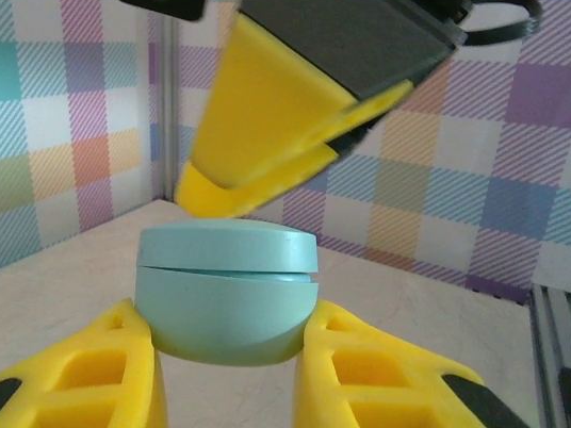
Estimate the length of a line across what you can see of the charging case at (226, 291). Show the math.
Actual span ≈ 3.5 cm
Endpoints: (136, 287), (317, 297)
Span in the image = sqrt((317 - 136)^2 + (297 - 287)^2) = 181 px
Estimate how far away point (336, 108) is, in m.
0.095
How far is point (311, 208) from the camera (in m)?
0.843
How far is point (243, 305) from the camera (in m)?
0.073
